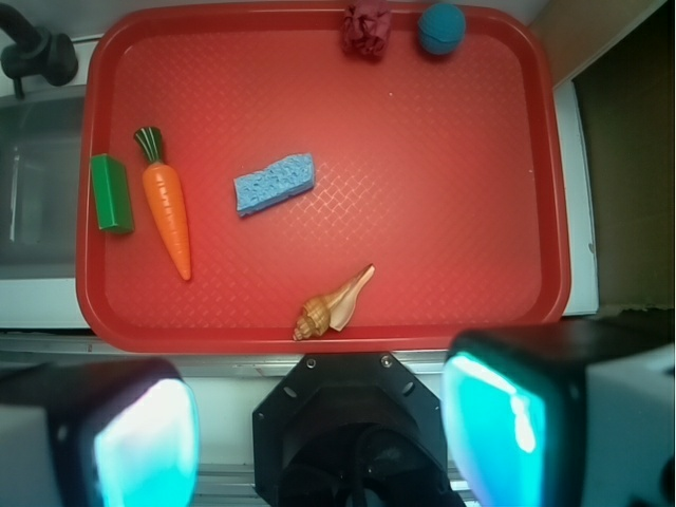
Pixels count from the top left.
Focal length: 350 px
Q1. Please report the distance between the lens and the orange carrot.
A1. 275 millimeters

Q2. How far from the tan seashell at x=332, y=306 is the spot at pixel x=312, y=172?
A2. 110 millimeters

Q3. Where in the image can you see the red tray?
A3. x=455, y=189

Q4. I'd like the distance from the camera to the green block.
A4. 275 millimeters

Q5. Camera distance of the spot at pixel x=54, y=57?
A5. 290 millimeters

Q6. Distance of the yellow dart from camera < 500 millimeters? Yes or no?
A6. yellow dart not found

